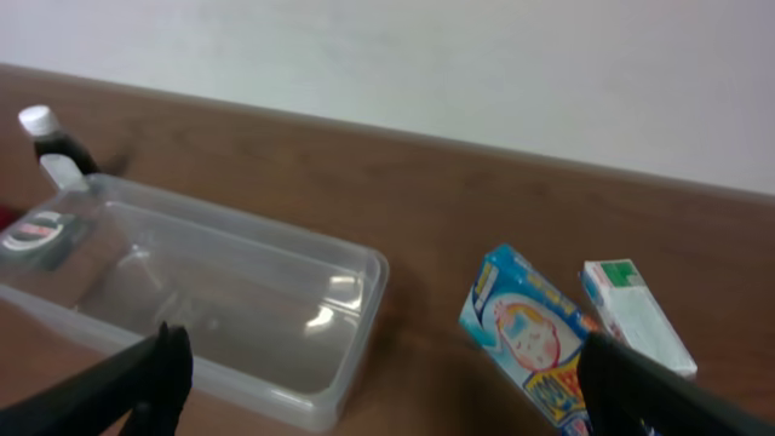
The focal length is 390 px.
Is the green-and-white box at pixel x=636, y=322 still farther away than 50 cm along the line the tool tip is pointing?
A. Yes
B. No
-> B.
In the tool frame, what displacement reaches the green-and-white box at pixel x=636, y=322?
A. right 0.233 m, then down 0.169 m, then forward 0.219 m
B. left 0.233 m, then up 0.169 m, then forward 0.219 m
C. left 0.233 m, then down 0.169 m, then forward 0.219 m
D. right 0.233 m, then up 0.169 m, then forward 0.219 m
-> A.
